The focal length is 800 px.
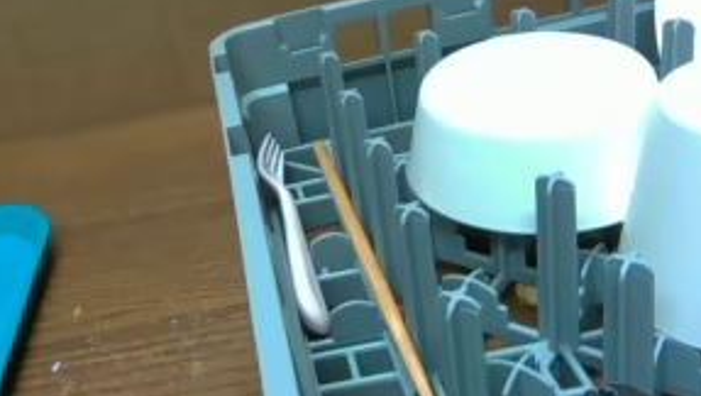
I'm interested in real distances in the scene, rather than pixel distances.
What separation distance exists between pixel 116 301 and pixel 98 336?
0.089ft

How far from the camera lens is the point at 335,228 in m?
0.443

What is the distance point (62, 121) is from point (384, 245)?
0.379 metres

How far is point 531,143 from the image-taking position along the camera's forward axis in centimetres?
34.3

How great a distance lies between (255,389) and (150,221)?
0.566ft

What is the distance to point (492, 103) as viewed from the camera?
0.360 m

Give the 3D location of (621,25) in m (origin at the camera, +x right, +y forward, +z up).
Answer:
(0.145, 0.459, 0.095)

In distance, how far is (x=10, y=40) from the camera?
0.600 meters

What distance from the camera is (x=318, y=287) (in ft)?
1.226

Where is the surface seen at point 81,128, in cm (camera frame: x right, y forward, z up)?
(-22.1, 62.8, 5.7)

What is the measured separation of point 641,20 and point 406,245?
0.235 metres

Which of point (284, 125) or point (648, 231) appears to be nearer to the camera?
point (648, 231)

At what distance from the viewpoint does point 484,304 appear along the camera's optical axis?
371 mm

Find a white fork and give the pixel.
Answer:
[296, 243]

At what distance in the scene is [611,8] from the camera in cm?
46.0

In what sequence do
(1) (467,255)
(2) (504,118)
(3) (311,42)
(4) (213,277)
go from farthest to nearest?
(3) (311,42) → (4) (213,277) → (1) (467,255) → (2) (504,118)

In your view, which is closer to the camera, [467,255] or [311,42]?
[467,255]

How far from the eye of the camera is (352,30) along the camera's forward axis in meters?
0.491
